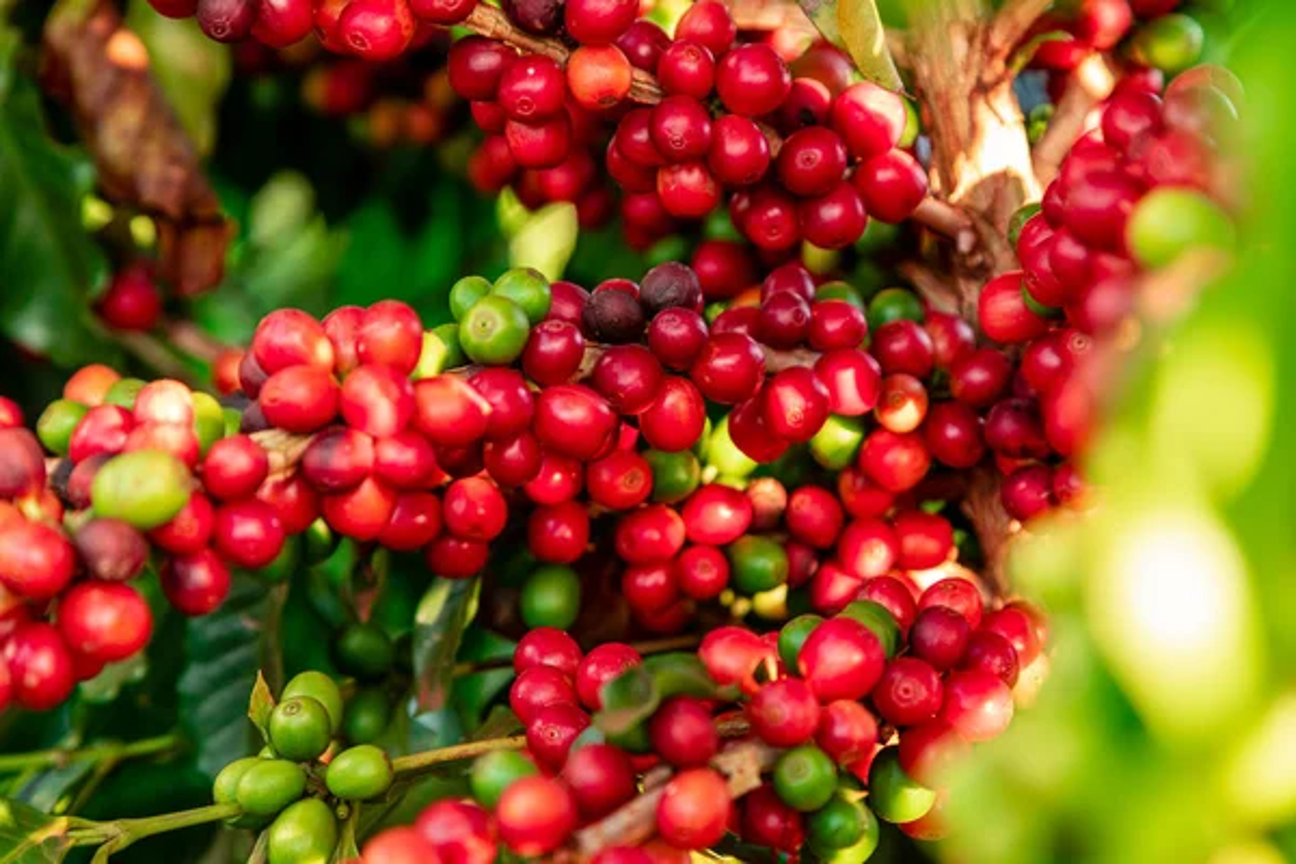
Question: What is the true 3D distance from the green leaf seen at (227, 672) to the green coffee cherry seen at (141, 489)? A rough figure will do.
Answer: 16 centimeters.

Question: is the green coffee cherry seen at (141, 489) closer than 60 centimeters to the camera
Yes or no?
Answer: Yes.

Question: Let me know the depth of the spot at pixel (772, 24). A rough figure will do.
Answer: 42 centimeters.

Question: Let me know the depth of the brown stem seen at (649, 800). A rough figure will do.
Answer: 29 centimeters.

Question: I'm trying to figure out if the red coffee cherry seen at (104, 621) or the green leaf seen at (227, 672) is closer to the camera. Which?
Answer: The red coffee cherry.

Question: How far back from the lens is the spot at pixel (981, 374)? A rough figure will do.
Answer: 38 centimeters.

